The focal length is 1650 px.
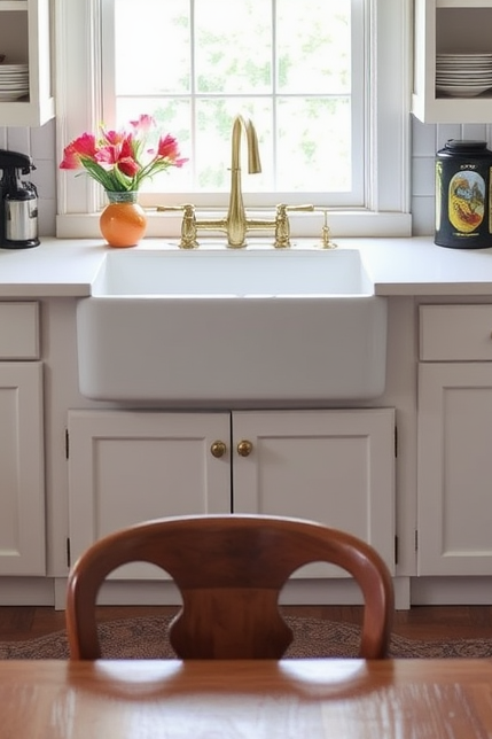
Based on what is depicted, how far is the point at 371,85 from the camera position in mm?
4450

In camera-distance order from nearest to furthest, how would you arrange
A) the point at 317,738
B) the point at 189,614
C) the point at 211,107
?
the point at 317,738 → the point at 189,614 → the point at 211,107

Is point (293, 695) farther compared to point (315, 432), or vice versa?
point (315, 432)

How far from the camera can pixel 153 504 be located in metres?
3.98

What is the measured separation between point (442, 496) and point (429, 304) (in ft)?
1.54

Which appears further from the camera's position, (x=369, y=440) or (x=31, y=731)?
(x=369, y=440)

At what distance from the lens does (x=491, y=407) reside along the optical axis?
3.99 m

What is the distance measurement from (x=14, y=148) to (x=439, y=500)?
151 cm

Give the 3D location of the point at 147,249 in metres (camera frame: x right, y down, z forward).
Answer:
(-0.26, -0.31, 4.27)

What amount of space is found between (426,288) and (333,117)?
84cm

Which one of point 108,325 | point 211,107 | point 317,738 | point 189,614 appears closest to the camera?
point 317,738

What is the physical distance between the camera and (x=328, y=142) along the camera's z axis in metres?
4.53

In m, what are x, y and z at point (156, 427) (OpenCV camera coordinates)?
(-0.21, 0.14, 3.94)

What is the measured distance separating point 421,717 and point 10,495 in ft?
7.46

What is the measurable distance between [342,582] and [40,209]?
131cm

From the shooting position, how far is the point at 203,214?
4.51 m

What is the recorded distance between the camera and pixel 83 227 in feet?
14.7

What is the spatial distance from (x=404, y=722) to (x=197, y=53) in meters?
2.92

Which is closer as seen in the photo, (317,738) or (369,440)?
(317,738)

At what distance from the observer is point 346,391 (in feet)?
12.7

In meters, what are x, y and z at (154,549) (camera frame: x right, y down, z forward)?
(-0.12, 0.23, 2.14)

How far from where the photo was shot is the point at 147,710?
1903 mm

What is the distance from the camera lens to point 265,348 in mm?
3822
